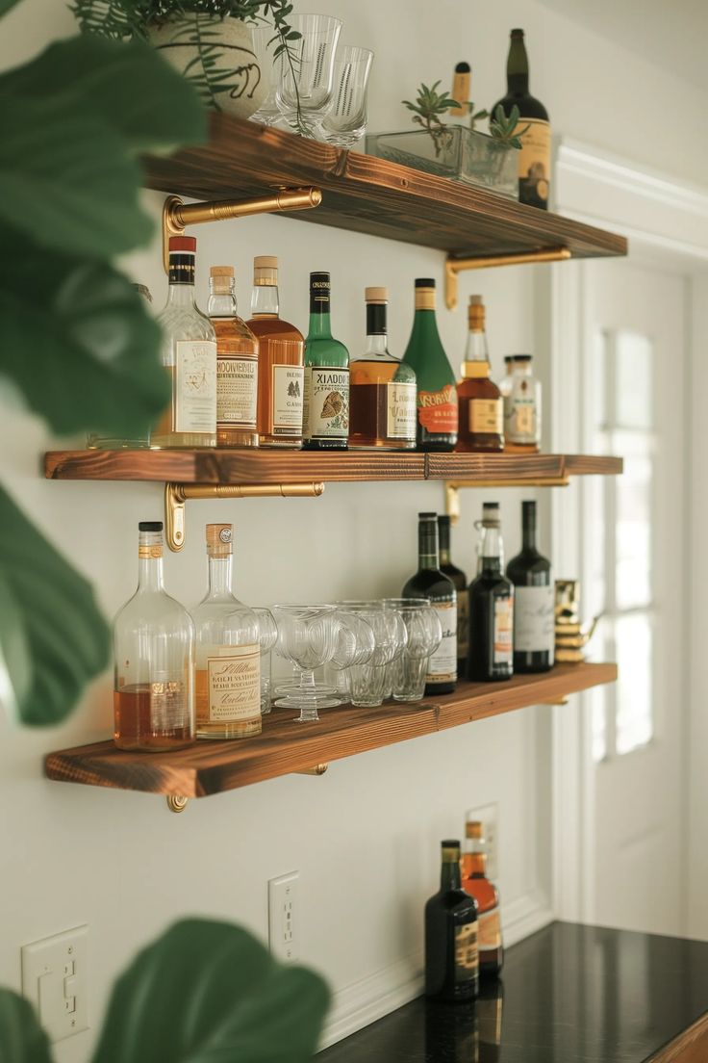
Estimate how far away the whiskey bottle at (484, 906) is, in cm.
190.6
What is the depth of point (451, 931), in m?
1.812
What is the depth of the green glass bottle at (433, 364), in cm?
174.6
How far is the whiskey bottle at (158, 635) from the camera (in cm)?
133.4
